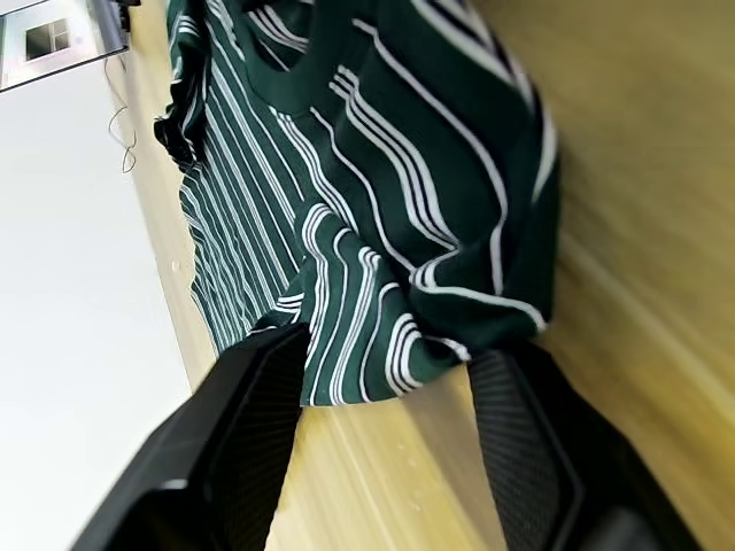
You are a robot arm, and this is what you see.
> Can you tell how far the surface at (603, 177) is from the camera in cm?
7.3 cm.
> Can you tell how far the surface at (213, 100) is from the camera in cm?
24.8 cm.
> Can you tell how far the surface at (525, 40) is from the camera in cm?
8.1 cm.
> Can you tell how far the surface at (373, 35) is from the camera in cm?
9.8 cm.
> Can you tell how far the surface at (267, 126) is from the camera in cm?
18.3 cm.
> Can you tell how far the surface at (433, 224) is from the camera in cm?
8.5 cm.
